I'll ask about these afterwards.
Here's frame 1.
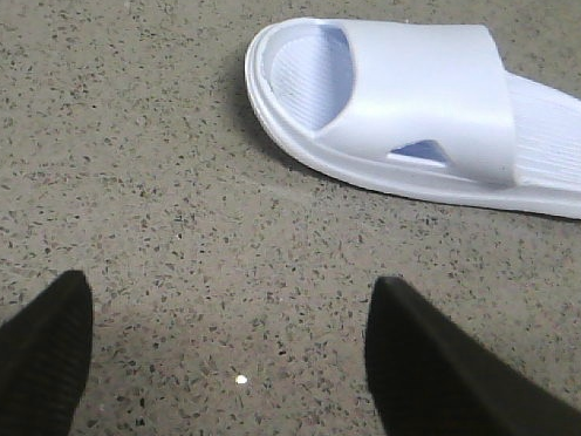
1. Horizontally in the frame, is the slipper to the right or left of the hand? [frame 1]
right
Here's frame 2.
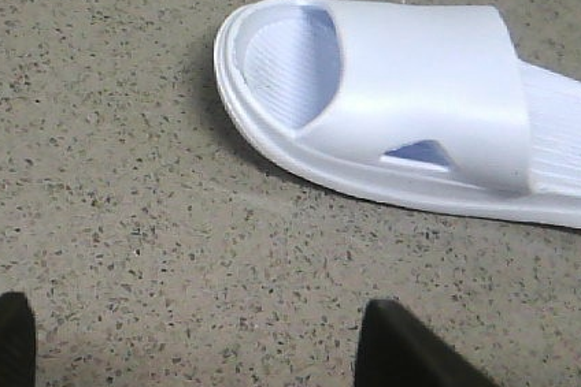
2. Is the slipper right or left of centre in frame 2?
right
